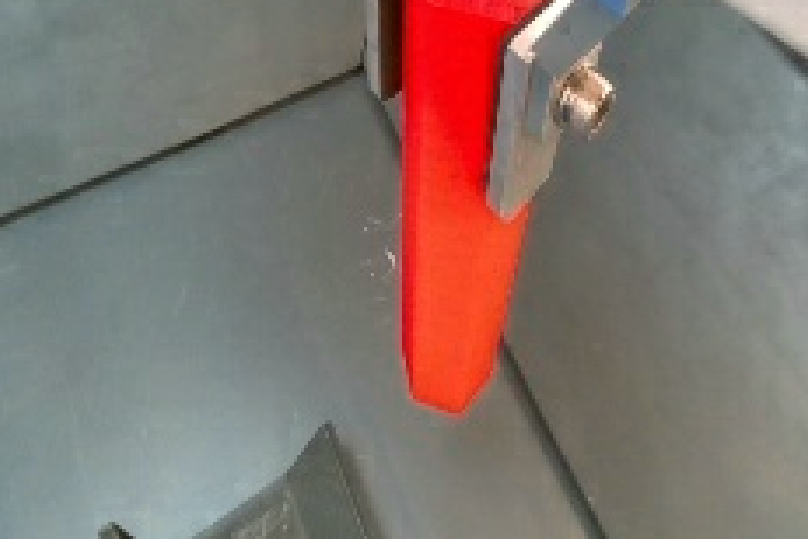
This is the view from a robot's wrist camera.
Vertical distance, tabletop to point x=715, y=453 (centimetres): 6
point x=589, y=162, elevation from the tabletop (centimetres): 8
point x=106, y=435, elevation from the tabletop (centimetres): 0
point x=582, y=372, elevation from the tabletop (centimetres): 3
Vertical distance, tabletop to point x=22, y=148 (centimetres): 3
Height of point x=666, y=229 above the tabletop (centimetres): 9
